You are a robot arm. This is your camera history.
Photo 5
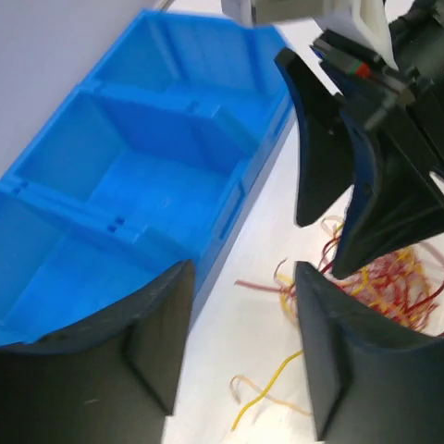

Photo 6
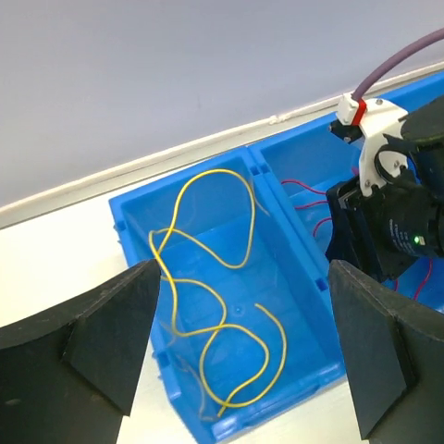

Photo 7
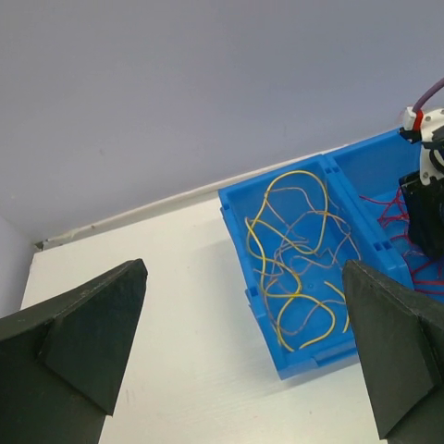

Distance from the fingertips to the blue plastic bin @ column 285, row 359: 0.26 m.
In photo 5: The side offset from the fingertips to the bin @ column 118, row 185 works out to 0.19 m left.
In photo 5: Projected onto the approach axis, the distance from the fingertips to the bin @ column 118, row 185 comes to 0.28 m.
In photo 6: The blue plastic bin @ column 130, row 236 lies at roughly 0.34 m from the camera.
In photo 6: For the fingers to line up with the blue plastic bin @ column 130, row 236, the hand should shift 0.11 m left.
